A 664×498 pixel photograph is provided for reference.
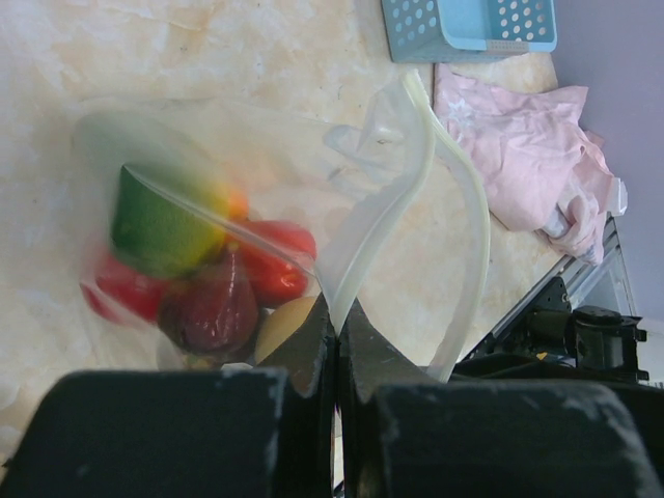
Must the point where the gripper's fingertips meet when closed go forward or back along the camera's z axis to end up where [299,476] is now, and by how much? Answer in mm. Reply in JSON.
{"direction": "back", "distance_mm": 94}

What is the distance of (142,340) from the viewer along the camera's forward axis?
0.316 m

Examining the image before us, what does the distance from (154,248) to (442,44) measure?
1.077 feet

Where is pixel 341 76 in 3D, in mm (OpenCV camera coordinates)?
(5, -178, 416)

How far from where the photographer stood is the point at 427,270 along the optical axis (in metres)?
0.488

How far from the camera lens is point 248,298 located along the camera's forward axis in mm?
236

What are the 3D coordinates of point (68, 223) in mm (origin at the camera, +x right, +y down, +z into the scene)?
(-193, -19, 289)

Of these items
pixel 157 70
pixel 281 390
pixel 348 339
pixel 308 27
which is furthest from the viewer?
pixel 308 27

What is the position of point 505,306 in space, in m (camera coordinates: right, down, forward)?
(0.239, 0.081, 0.573)

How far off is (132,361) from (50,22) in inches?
9.92

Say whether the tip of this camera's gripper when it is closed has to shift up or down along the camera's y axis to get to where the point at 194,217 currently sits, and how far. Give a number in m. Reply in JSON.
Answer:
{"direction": "up", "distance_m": 0.038}

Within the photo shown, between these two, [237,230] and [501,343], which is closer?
[237,230]

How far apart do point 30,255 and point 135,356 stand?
10.3 cm

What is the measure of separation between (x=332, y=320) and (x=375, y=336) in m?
0.017

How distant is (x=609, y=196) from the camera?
0.590 m

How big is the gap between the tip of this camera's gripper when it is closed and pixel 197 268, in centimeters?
12.3

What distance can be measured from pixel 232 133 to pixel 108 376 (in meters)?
0.351

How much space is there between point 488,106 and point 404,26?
16.5 cm

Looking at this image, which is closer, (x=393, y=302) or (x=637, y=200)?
(x=393, y=302)

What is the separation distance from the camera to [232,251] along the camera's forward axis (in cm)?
24.0

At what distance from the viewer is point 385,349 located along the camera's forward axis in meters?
0.092

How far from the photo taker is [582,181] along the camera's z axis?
58.5cm

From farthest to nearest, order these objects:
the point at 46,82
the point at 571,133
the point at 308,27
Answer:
the point at 571,133 > the point at 308,27 > the point at 46,82

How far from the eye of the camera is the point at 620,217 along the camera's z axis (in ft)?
2.408

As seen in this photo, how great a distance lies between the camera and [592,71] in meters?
0.649

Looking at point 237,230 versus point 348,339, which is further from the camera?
point 237,230

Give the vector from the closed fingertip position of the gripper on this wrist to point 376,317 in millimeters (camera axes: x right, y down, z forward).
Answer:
(42, 56, 296)
